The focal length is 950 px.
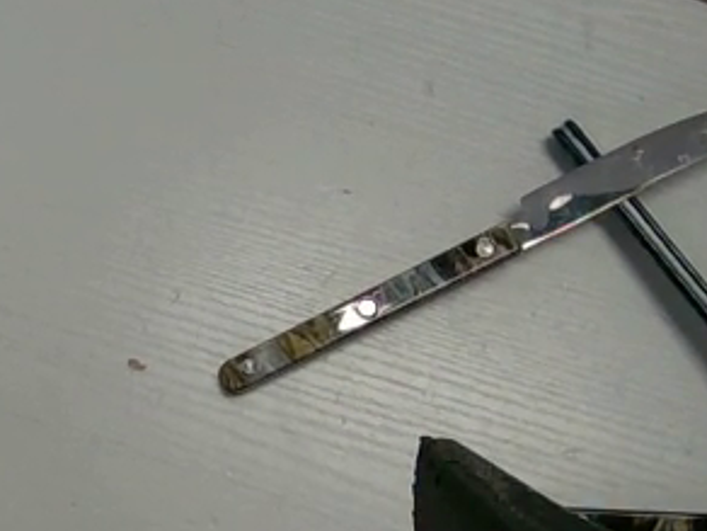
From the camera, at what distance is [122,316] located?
34.3 cm

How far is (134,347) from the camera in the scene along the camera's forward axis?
0.340 m

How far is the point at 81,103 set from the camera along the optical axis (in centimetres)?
36.4

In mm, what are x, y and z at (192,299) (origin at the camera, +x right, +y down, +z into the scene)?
(-59, 12, 347)

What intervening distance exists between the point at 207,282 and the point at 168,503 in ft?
0.268

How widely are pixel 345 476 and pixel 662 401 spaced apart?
11.5 cm

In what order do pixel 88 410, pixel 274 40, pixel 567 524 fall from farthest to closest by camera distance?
pixel 274 40 > pixel 88 410 > pixel 567 524

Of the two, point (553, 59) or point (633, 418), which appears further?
point (553, 59)

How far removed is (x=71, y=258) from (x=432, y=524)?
24.1 centimetres

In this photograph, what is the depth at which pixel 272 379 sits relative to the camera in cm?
34.3

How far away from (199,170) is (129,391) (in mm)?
88

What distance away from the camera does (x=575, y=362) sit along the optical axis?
357 millimetres

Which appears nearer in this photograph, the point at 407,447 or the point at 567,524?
the point at 567,524

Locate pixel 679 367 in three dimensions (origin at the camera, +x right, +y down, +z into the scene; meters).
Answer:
(0.114, 0.037, 0.360)

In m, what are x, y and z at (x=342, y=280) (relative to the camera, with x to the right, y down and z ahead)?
(-0.005, 0.006, 0.356)

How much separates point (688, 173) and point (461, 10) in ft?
0.344

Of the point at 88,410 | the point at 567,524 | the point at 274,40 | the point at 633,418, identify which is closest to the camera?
the point at 567,524

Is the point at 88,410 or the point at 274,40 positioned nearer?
the point at 88,410

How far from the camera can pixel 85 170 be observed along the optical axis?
1.170 ft

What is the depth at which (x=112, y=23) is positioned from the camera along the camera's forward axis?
375mm

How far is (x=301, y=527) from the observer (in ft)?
1.080

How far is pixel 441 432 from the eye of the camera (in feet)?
1.129

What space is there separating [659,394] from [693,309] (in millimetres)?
34
